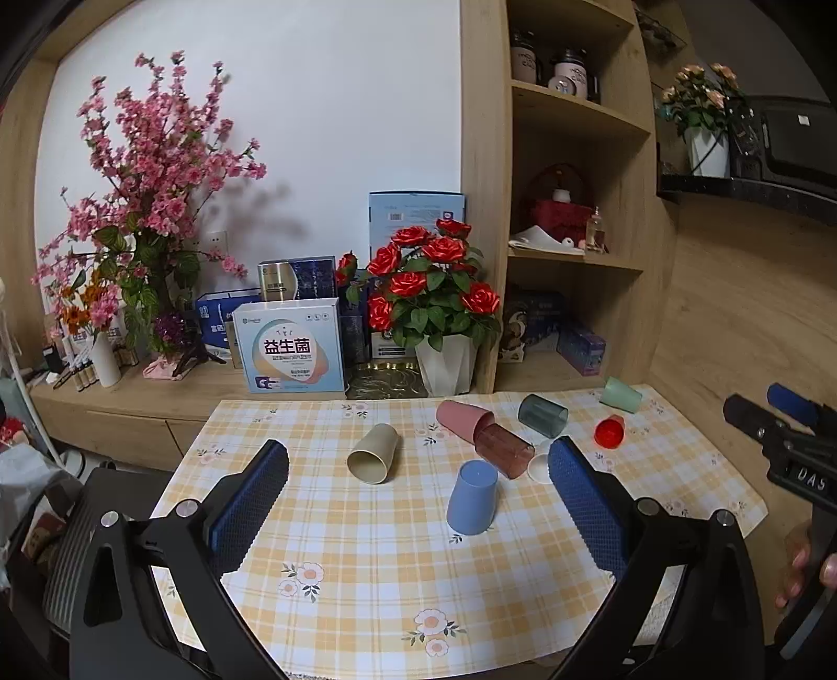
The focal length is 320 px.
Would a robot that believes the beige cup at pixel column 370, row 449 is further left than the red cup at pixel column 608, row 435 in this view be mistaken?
no
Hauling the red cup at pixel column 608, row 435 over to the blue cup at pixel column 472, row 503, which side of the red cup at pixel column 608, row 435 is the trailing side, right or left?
right
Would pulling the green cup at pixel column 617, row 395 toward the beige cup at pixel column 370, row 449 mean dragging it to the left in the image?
yes
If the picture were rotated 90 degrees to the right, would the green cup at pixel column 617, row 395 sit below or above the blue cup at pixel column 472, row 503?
below
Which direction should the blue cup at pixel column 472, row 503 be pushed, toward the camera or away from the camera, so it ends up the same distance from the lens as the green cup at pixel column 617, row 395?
away from the camera
